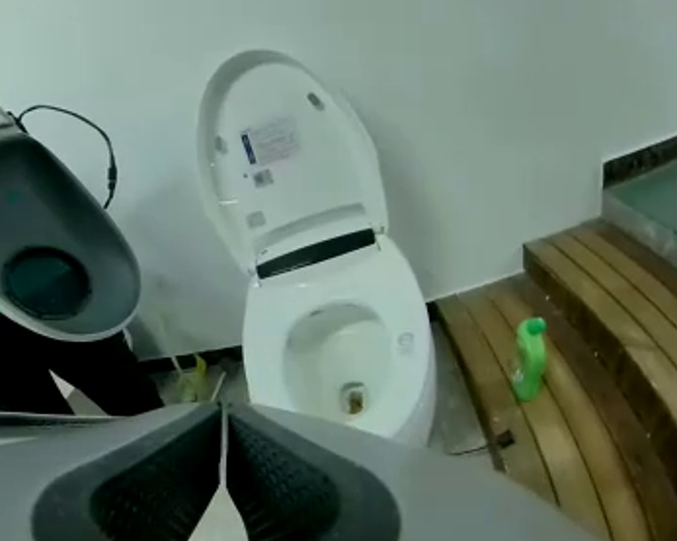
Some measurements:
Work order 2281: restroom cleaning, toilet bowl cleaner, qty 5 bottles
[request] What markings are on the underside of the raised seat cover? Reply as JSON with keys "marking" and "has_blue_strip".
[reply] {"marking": "printed label stickers", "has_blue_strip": true}
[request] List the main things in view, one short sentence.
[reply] There's a white toilet with its lid up, a green bottle, curved brown steps, a black cable and grey gripper parts.
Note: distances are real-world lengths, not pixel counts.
[request] dist the spot at (x=133, y=116) to the spot at (x=326, y=301)?
[reply] 27.7 in
[request] Now find how far the toilet at (x=350, y=342) is from the spot at (x=330, y=96).
[reply] 23.1 in
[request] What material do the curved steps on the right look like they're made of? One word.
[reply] Wood
[request] Determine whether the toilet at (x=350, y=342) is located at a distance greater than 63 in from the camera. Answer yes or no.
[reply] No
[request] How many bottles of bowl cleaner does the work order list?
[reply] The work order lists 5 bottles of toilet bowl cleaner.
[request] Does the spot at (x=174, y=34) or the spot at (x=149, y=274) sit farther from the camera?
[reply] The spot at (x=149, y=274)
